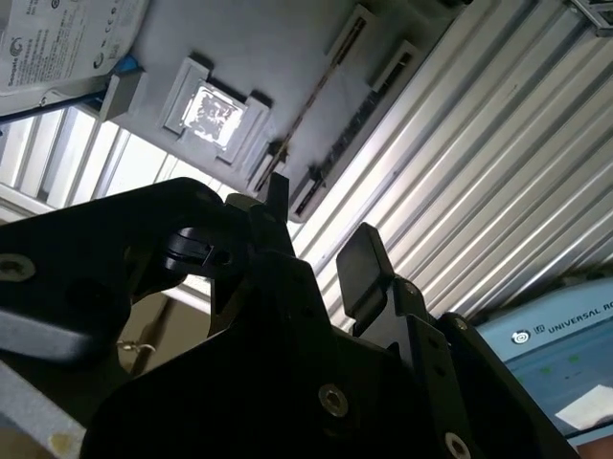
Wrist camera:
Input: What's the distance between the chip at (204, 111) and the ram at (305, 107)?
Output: About 7.1 centimeters.
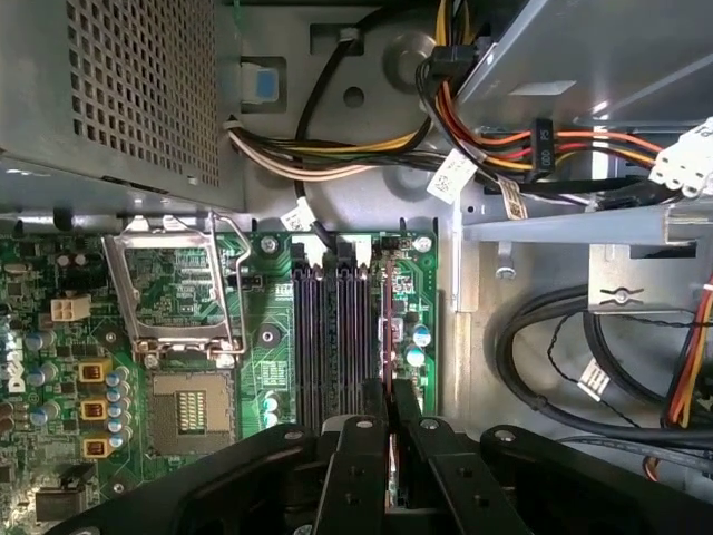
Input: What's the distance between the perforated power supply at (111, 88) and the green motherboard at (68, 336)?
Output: About 15.7 centimeters.
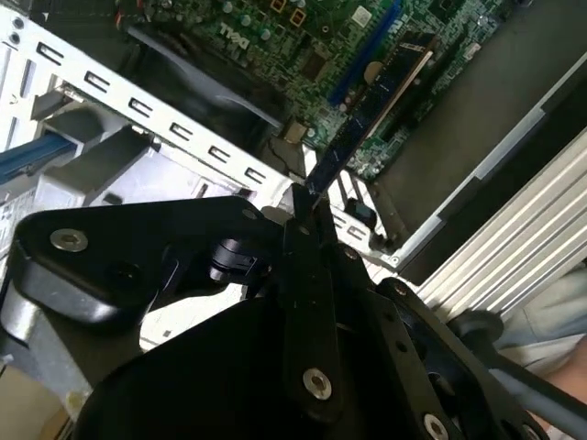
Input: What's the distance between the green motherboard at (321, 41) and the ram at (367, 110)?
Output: About 19.6 centimeters.
